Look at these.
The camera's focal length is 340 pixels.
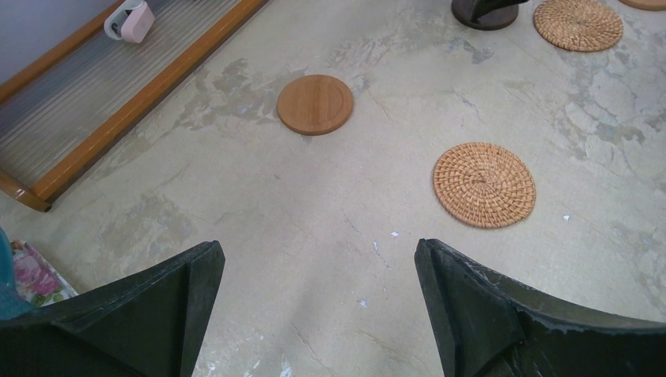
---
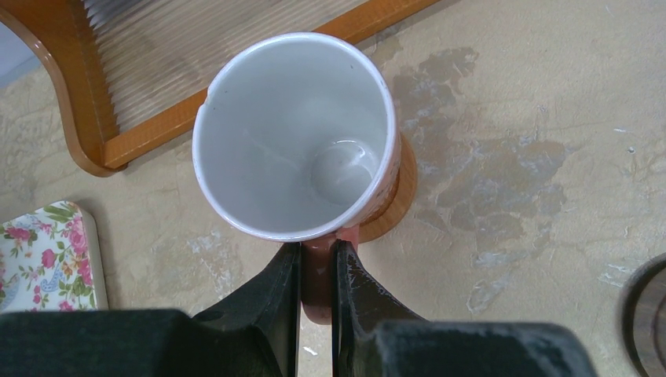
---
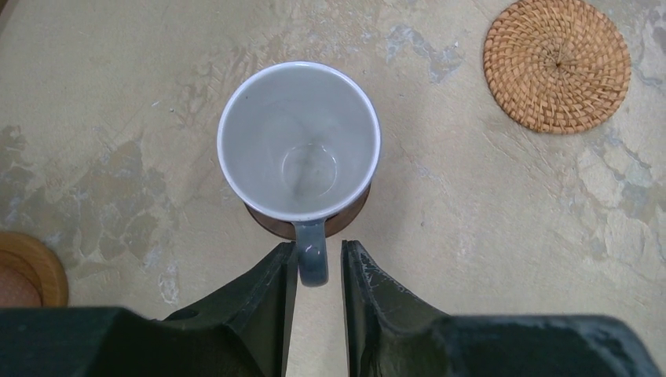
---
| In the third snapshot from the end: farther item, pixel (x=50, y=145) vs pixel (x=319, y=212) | Pixel (x=50, y=145). |
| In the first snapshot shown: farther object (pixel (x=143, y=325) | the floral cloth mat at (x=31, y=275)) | The floral cloth mat at (x=31, y=275). |
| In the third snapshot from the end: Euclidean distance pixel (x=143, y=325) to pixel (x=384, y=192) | 0.275 metres. |
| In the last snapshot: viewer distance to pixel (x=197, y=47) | 0.243 metres. |
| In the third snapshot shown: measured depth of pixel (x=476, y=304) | 0.225 metres. |
